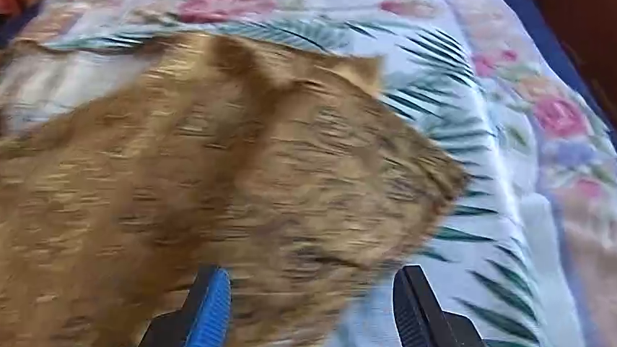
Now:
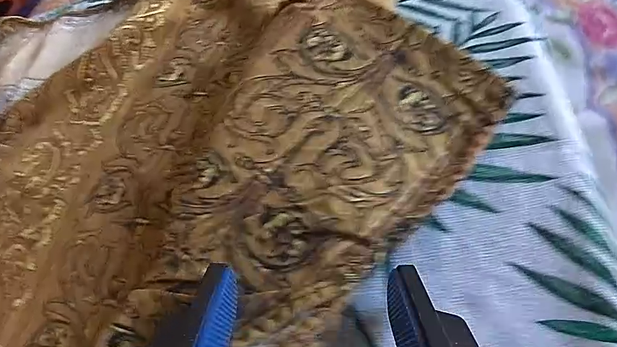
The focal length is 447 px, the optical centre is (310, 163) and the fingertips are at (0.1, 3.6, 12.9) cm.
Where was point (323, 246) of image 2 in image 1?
[328, 270]
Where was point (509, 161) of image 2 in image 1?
[461, 225]
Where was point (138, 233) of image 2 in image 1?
[162, 252]
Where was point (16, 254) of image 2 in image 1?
[41, 257]
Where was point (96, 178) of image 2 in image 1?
[123, 202]
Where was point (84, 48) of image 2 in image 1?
[107, 86]
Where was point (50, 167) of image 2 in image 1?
[78, 187]
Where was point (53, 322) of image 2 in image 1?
[79, 317]
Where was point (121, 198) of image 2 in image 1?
[148, 221]
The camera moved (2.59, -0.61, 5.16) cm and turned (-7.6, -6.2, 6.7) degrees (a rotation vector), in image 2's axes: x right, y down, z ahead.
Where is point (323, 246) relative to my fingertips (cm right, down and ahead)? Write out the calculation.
Match in image 1: (328, 270)
Lens distortion: small
With the camera's turn undone = (328, 270) rotated by (7.6, 6.2, -6.7) degrees = (385, 204)
Parallax in x = 385 - 323 = 62 px
Pixels from centre = 385 - 310 = 75 px
Depth = (focal length * move right - pixels from centre * move ahead) / parallax = (447 * 2.59 - 75 * 5.16) / 62 = (1157.73 - 387) / 62 = 770.73 / 62 = 12.4 cm
Right of the camera = (x - centre x) * depth / focal length = (323 - 310) * 12.4 / 447 = 0.4 cm
Down from the camera = (y - centre y) * depth / focal length = (246 - 163) * 12.4 / 447 = 2.3 cm
Offset = (right, down, depth) - fingertips = (0.4, 2.3, 12.4) - (0.1, 3.6, 12.9) = (0.3, -1.3, -0.5) cm
Between the fingers? maybe
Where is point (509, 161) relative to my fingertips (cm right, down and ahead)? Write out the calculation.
Match in image 1: (461, 225)
Lens distortion: too large to triangulate
Depth ≈ 14.8 cm
Right of the camera ≈ 7.1 cm
Down from the camera ≈ -0.1 cm
Offset = (right, down, depth) - fingertips = (7.1, -0.1, 14.8) - (0.1, 3.6, 12.9) = (7.0, -3.7, 1.9) cm
Between the fingers? no
